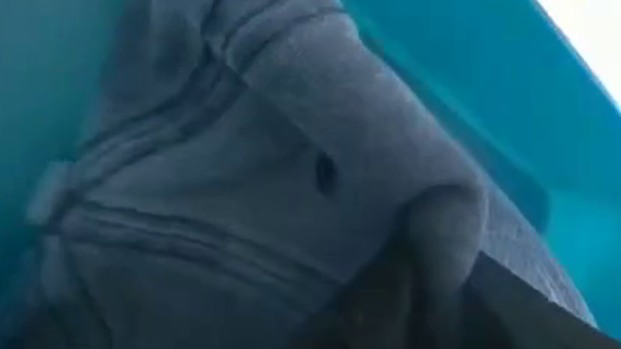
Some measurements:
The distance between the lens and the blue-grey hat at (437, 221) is 90 mm.
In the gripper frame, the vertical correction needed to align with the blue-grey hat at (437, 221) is 16 mm up.
